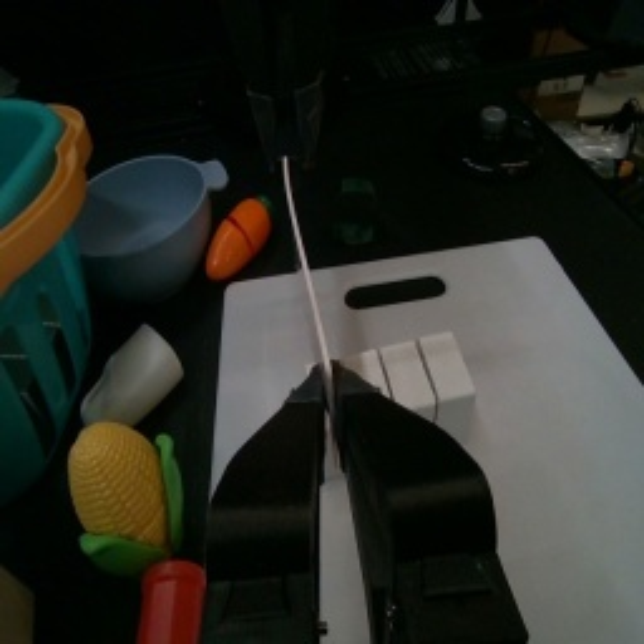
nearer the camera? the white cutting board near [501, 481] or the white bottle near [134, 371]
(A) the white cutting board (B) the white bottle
(A) the white cutting board
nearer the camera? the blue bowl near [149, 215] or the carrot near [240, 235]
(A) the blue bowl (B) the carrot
(B) the carrot
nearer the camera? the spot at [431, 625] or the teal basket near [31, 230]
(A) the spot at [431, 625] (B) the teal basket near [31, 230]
(A) the spot at [431, 625]
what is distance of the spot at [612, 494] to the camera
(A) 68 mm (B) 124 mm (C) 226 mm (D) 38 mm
(C) 226 mm
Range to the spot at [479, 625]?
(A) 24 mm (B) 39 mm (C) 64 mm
(C) 64 mm
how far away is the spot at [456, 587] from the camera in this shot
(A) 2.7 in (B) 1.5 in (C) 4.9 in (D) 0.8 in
(A) 2.7 in
